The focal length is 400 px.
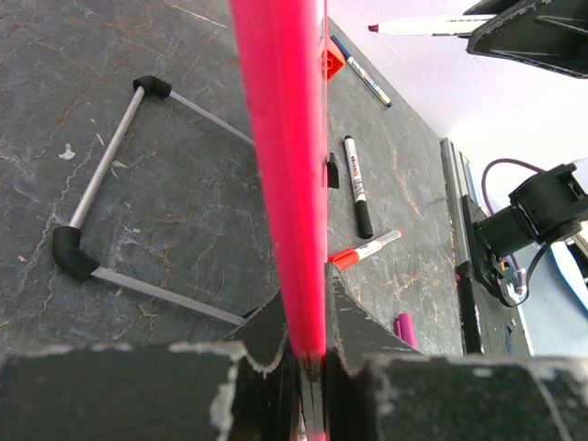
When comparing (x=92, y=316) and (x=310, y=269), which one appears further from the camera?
(x=92, y=316)

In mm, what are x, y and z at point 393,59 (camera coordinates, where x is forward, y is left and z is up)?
(725, -185, 298)

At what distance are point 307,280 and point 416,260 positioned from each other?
1.229ft

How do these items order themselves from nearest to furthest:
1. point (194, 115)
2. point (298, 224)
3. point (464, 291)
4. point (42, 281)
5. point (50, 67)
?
1. point (298, 224)
2. point (42, 281)
3. point (50, 67)
4. point (194, 115)
5. point (464, 291)

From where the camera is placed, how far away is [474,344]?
1.353ft

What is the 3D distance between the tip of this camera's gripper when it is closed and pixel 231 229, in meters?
0.122

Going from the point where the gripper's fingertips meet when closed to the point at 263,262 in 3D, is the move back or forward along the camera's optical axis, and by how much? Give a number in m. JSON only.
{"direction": "forward", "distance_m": 0.114}

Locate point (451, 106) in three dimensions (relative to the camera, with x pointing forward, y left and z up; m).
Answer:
(0.761, -0.309, 0.225)

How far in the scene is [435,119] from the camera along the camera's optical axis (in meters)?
0.786

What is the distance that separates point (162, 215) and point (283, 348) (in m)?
0.172

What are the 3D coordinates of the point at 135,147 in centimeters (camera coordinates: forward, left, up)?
(24.3, 9.4, 4.3)

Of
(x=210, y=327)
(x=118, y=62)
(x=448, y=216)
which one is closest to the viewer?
(x=210, y=327)

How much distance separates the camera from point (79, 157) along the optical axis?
0.702ft

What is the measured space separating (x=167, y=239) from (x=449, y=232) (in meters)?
0.412

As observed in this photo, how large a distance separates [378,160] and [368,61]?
0.320 metres

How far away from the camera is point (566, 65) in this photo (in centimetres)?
22.7

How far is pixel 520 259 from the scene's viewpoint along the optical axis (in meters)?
0.630

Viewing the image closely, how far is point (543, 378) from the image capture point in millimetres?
32

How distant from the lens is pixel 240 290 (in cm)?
23.8

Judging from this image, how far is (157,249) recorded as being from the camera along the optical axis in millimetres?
216

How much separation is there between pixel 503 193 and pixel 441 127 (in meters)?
0.217

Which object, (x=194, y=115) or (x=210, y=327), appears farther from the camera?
(x=194, y=115)

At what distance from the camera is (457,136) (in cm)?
80.3

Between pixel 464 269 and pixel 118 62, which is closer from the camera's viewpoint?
pixel 118 62

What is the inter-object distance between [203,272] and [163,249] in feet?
0.082

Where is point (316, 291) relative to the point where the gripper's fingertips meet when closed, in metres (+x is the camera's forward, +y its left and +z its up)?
(-0.081, 0.004, 0.007)

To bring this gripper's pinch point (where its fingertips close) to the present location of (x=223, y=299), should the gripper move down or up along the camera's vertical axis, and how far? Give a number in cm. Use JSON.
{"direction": "down", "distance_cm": 2.6}
